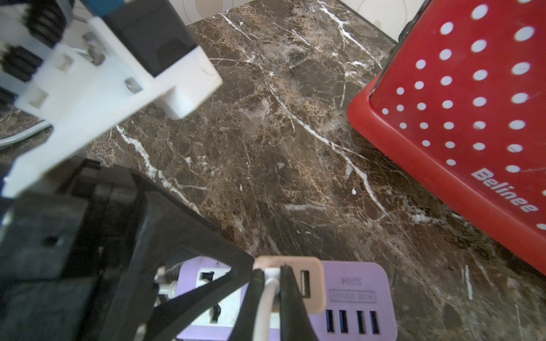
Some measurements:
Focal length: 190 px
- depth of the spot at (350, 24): 32.8 cm
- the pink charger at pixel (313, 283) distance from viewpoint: 10.3 cm
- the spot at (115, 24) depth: 7.6 cm
